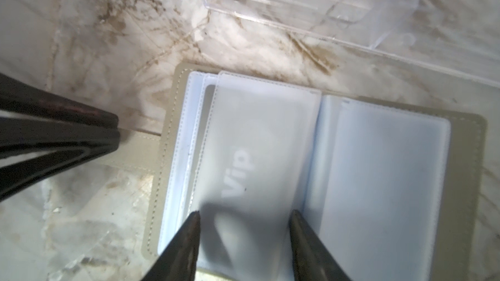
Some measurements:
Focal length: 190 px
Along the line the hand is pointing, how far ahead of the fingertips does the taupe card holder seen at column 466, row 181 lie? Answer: 1.1 centimeters
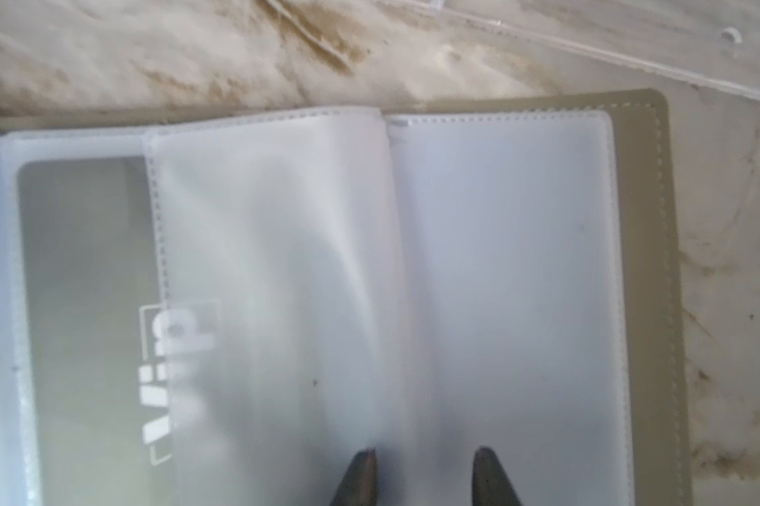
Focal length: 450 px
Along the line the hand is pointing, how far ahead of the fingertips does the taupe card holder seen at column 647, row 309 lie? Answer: 3.3 centimeters
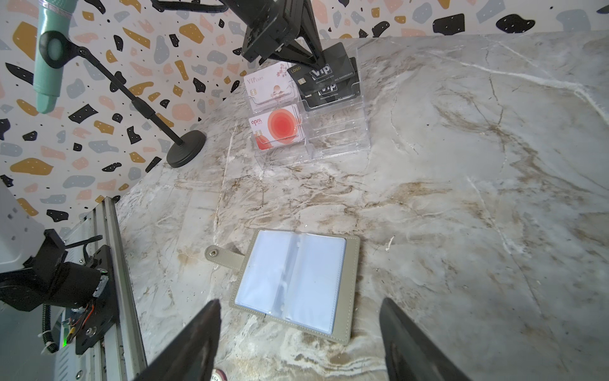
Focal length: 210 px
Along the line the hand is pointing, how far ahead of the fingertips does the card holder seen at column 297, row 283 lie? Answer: 11.9 centimeters
